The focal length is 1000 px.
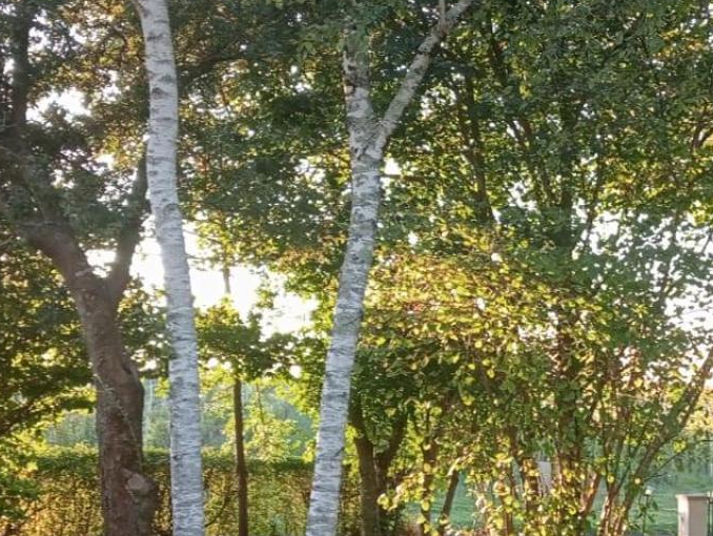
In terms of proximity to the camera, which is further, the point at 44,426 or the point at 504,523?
the point at 44,426

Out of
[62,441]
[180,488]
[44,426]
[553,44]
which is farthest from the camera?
[62,441]

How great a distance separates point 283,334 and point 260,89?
544 cm

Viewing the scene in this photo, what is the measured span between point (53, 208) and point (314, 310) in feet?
17.7

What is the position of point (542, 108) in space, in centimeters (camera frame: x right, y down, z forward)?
(151, -128, 822)

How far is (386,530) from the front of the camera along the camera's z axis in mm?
15444

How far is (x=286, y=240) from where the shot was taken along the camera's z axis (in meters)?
8.23

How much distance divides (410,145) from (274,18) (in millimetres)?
1866

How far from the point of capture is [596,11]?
7523 mm

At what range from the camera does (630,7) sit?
7.39 meters

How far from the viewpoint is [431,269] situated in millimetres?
7317

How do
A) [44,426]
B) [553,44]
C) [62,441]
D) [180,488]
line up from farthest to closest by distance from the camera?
[62,441]
[44,426]
[553,44]
[180,488]

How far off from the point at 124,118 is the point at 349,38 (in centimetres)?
269

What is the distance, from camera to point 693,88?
24.7 feet

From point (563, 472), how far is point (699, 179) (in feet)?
8.26

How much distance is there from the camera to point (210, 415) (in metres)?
18.7

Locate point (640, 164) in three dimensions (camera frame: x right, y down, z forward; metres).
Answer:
(2.25, -0.83, 7.87)

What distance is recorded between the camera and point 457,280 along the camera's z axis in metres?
7.07

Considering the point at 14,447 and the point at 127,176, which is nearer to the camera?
the point at 127,176

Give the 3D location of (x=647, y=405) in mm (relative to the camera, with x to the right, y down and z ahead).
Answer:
(2208, 1034, 7373)

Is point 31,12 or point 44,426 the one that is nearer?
point 31,12

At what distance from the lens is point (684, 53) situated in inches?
299

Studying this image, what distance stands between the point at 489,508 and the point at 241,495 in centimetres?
565
